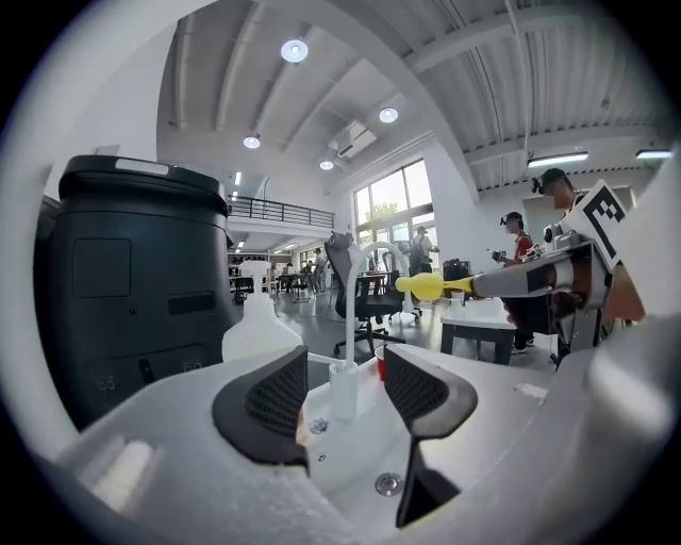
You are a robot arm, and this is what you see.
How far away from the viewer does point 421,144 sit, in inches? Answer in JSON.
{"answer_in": 150.8}
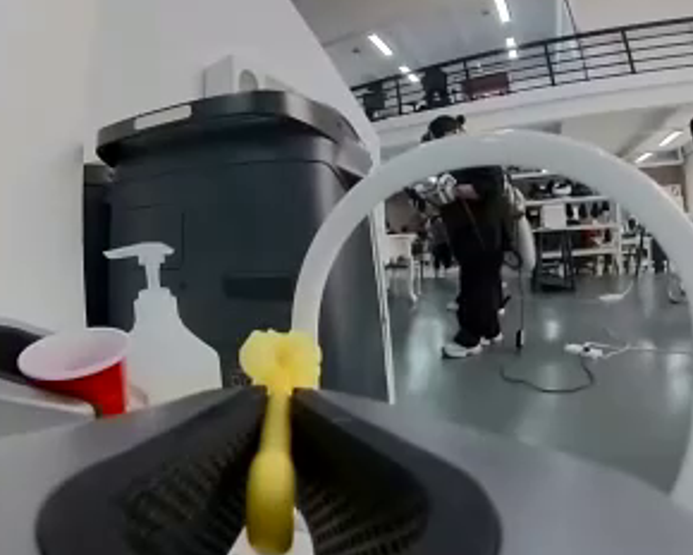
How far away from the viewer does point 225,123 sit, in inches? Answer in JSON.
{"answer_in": 20.6}
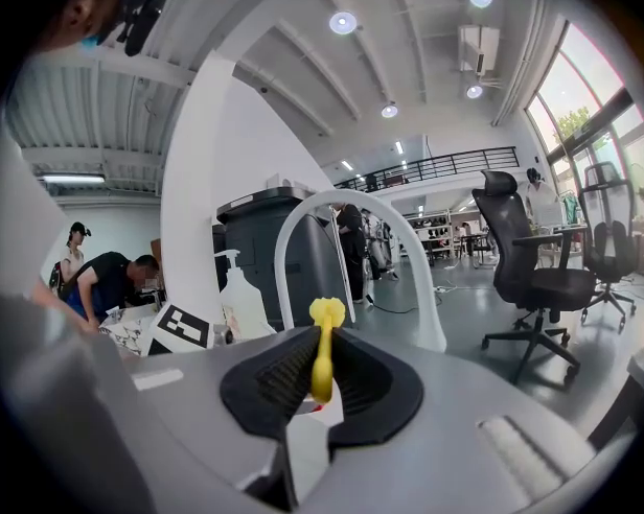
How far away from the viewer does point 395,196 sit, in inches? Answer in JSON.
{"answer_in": 189.6}
